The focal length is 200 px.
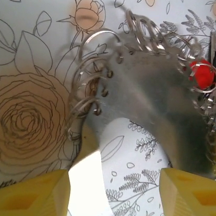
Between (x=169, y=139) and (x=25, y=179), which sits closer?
(x=25, y=179)

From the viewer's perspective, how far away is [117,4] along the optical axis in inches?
4.14

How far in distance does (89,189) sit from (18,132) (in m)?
0.05

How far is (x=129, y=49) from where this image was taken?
0.11 m

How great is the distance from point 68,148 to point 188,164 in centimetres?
10.5

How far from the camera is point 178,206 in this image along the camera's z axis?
0.07 meters

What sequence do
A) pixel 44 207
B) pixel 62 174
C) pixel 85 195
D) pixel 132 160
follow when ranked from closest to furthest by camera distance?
pixel 44 207
pixel 62 174
pixel 85 195
pixel 132 160

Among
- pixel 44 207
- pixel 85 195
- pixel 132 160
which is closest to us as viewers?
pixel 44 207

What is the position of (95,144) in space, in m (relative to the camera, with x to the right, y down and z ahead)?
(-0.007, 0.019, 0.106)

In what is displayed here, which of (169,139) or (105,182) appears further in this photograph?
(169,139)

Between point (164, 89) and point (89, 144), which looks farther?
point (164, 89)

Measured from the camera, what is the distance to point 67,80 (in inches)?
3.64

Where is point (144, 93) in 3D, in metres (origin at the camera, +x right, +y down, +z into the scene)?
(0.022, -0.009, 0.121)

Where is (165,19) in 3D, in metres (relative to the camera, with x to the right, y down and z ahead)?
(0.038, -0.058, 0.132)

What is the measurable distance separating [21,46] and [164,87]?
3.39 inches

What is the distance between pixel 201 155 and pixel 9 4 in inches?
6.38

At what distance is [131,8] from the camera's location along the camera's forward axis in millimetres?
112

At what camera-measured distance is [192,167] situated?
161 millimetres

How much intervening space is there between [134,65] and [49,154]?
6.5 centimetres

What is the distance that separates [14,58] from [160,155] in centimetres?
11.2

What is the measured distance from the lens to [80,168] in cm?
10.2

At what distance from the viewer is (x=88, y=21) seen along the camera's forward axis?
0.10m

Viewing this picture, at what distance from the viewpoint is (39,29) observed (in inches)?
3.22
